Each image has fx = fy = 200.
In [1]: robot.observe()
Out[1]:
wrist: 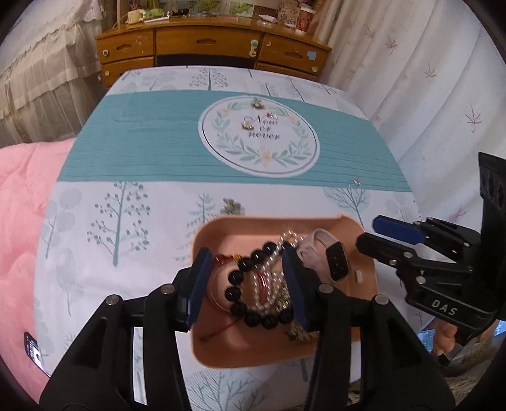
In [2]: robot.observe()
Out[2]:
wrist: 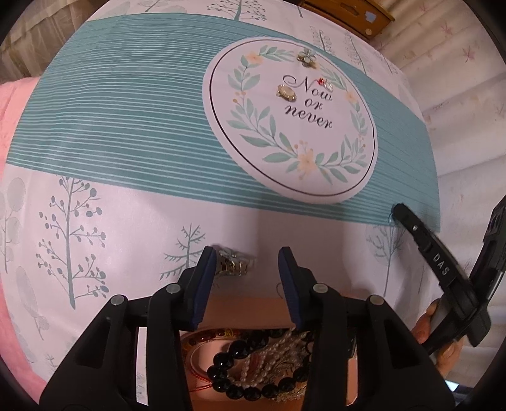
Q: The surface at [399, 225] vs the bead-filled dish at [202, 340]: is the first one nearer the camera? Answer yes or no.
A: no
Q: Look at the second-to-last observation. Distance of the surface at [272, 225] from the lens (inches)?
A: 7.5 inches
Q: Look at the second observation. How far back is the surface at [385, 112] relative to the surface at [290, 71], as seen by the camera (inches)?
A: 1.7 inches
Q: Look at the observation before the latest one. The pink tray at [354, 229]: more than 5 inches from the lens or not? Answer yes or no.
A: yes
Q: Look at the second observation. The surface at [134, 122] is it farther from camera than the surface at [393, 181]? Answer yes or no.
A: no
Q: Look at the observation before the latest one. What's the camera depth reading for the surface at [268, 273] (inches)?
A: 7.2 inches
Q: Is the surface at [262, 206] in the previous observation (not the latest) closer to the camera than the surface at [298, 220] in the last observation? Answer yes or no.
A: no
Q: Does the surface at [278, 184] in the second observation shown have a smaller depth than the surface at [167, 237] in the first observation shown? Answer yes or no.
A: yes
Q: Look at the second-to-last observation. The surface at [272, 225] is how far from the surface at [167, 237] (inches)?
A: 4.4 inches
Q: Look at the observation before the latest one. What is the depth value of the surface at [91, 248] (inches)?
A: 6.5 inches
